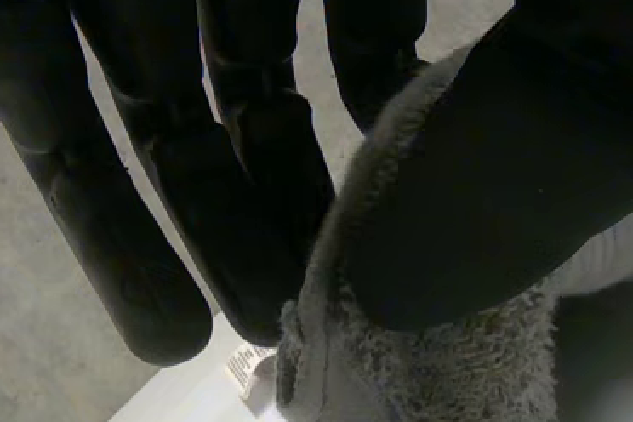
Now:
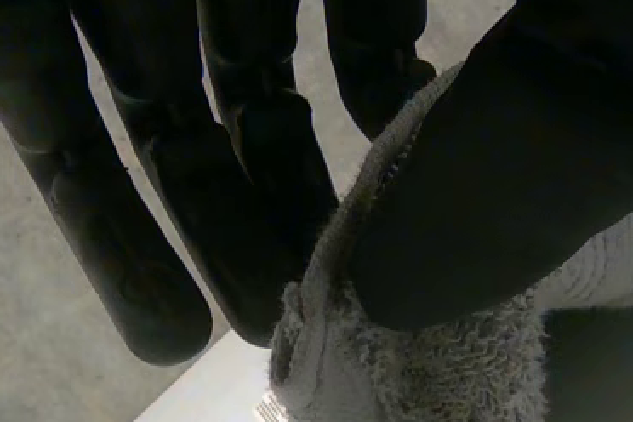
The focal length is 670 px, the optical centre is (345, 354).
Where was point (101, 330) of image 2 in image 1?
[82, 317]
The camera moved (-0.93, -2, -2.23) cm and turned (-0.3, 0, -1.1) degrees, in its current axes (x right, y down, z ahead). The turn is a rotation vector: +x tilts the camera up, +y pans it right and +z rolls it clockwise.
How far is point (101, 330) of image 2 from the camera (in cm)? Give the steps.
In image 1: (82, 317)
Lens distortion: small
Corrected for the turn = (82, 317) rotated by (0.3, 0, 1.1) degrees = (83, 308)
Disparity in y = 308 - 330 = -22 px
Pixels from centre = 308 - 354 = -46 px
Depth = (focal length * move down - pixels from centre * move ahead) / disparity = (670 * (-2) - (-46) * (-2.23)) / (-22) = (-1340 - 102.58) / (-22) = -1442.58 / (-22) = 65.6 cm
